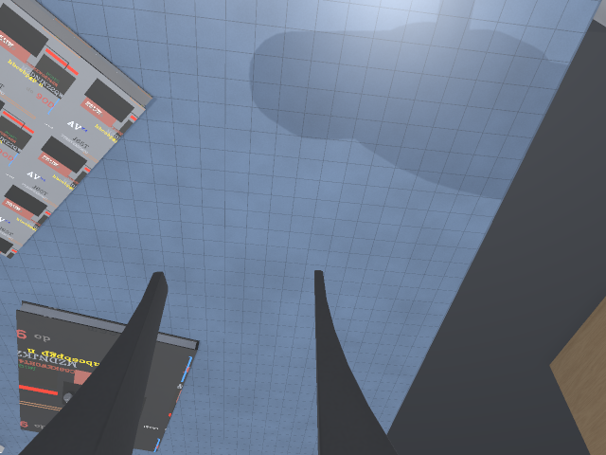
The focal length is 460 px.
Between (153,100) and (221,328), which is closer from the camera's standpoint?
(153,100)

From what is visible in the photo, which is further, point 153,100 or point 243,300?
point 243,300

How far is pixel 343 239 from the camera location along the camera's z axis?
34.8cm

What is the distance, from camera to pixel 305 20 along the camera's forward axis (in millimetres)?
246

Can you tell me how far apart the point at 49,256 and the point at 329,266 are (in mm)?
224

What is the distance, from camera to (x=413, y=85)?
269 millimetres

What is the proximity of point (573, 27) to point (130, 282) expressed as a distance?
14.02 inches

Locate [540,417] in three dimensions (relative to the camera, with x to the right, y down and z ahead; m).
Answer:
(1.187, 0.950, 2.278)

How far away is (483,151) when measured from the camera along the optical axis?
0.297 m

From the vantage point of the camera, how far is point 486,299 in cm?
170.8

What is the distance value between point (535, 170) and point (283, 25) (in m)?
1.295

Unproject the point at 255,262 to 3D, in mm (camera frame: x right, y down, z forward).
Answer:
(-38, 28, 365)

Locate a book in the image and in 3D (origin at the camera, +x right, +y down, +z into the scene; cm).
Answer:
(76, 353), at (-21.4, 11.8, 42.9)

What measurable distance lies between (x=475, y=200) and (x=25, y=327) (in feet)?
1.292

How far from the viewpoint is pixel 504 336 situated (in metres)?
1.853

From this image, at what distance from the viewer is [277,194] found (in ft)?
1.055

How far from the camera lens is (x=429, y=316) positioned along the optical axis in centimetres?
40.6

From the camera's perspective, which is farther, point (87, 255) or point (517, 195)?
point (517, 195)
